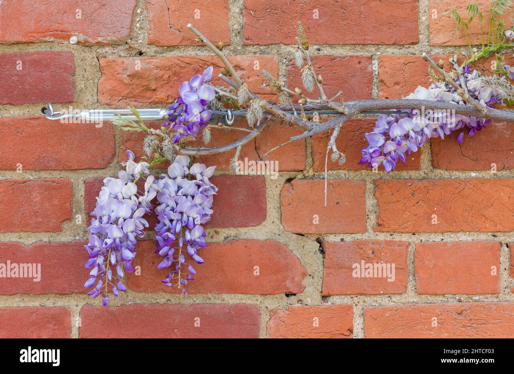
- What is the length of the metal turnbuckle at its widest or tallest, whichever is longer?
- 6.2 in
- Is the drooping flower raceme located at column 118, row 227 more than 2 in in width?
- Yes
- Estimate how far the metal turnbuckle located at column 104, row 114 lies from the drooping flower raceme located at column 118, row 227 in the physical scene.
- 5.9 in
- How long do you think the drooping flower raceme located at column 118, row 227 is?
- 7.3 in
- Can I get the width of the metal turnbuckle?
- 0.6 in
